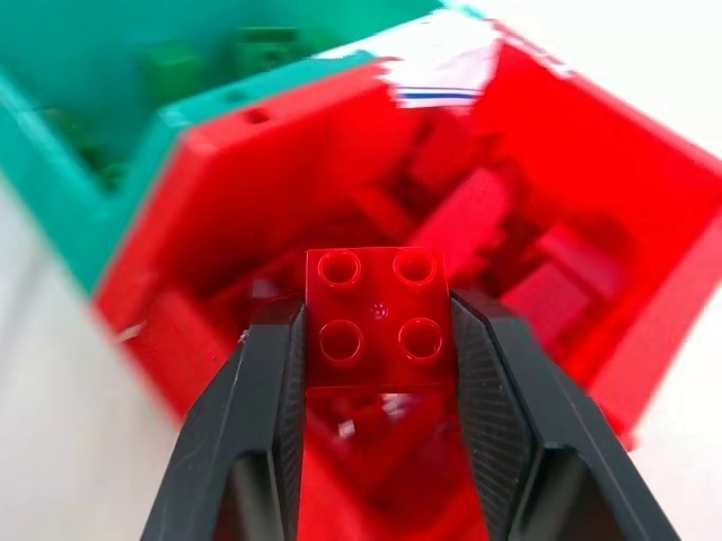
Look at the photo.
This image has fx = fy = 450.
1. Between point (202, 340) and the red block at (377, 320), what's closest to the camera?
The red block at (377, 320).
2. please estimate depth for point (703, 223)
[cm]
~14.0 centimetres.
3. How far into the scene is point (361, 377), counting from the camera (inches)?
~3.4 inches.
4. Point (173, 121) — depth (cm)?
~11.3 centimetres.
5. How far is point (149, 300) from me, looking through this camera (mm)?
~121 millimetres.
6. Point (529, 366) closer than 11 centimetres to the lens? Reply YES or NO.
YES.
